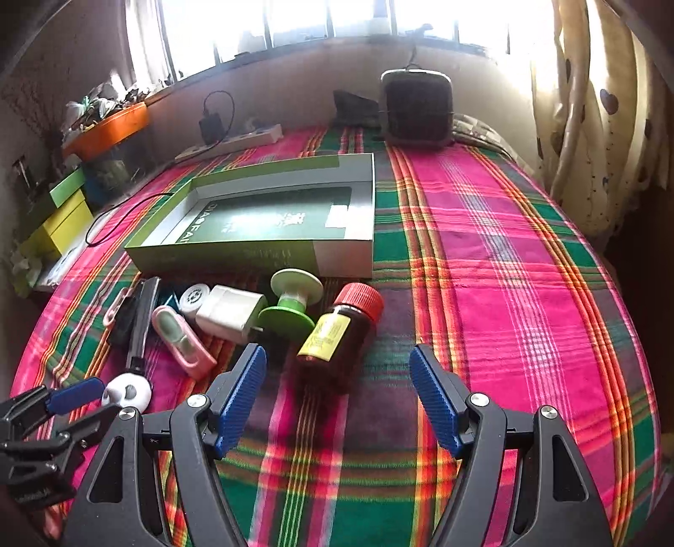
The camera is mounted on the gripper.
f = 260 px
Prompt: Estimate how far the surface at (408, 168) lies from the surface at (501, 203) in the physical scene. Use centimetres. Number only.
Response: 12.7

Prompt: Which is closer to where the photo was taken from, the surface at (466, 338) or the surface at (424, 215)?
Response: surface at (466, 338)

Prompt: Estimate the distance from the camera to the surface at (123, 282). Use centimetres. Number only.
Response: 22.0

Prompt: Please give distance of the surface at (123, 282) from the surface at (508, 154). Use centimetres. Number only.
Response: 61.8

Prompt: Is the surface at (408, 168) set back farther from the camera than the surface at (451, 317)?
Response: yes

